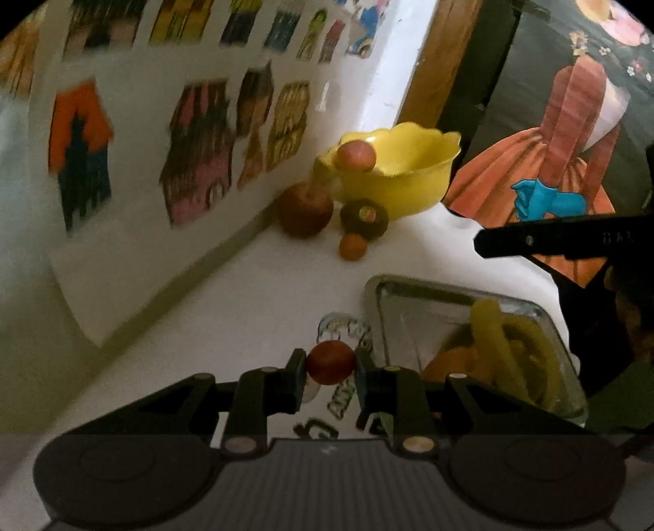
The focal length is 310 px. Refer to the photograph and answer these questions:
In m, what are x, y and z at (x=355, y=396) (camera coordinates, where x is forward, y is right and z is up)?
(0.241, 0.022, -0.095)

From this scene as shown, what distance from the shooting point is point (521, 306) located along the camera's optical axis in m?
0.380

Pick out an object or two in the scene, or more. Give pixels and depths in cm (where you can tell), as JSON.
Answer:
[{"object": "dress painting", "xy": [572, 123]}, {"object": "orange-red apple", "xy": [449, 363], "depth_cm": 22.5}, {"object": "metal tray", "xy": [408, 302], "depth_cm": 34.3}, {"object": "small red tomato", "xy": [330, 362], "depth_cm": 13.9}]

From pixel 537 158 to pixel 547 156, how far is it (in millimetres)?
32

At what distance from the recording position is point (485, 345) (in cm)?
25.1

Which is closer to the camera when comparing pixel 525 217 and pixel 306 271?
pixel 306 271

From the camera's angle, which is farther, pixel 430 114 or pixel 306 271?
pixel 430 114

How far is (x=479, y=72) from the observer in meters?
0.558

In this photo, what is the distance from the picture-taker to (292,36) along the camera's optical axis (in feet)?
0.699

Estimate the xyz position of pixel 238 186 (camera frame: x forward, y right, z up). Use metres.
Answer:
(0.270, -0.086, 0.091)

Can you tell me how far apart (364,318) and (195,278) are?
0.568ft

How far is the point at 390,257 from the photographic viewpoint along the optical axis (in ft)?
1.317

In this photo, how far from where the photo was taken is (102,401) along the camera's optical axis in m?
0.167

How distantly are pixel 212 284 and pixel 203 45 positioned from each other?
216 millimetres

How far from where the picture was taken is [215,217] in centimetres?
25.5

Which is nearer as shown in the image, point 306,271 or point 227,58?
point 227,58

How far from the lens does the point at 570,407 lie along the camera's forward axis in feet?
0.878

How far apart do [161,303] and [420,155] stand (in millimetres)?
466
